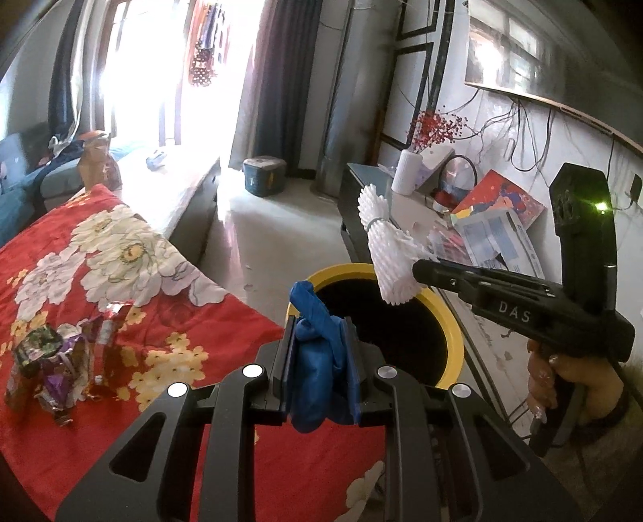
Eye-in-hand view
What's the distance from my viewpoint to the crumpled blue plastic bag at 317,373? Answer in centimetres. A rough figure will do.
9

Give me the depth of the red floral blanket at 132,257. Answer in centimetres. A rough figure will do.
26

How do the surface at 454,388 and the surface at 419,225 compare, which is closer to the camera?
surface at 454,388

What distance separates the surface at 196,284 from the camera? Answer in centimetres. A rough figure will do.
25

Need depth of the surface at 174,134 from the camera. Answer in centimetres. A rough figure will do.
184

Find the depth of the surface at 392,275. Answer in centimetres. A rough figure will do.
19

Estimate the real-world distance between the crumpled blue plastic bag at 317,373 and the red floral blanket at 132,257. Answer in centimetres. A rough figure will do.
30

